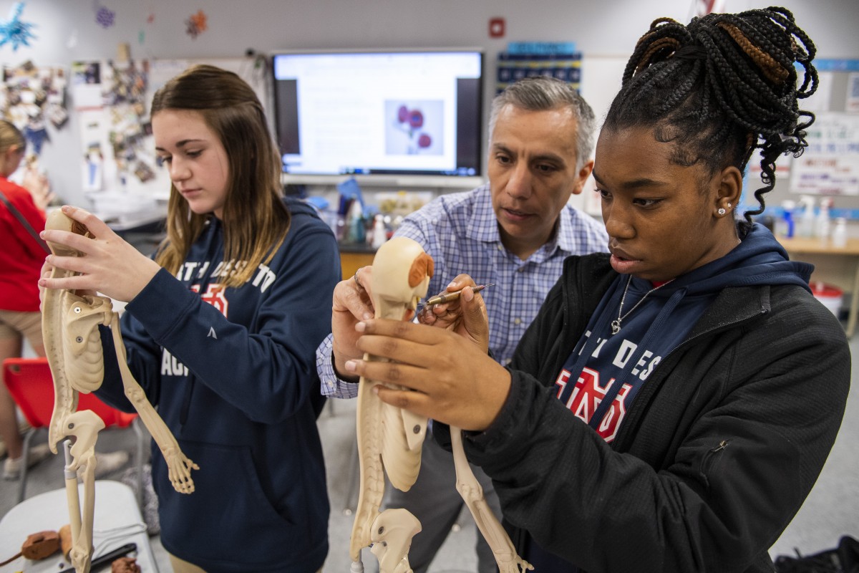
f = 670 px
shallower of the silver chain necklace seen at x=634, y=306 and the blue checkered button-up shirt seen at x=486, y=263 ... The silver chain necklace
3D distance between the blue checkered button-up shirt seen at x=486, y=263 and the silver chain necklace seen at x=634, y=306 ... 0.390 m
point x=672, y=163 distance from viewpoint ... 0.652 m
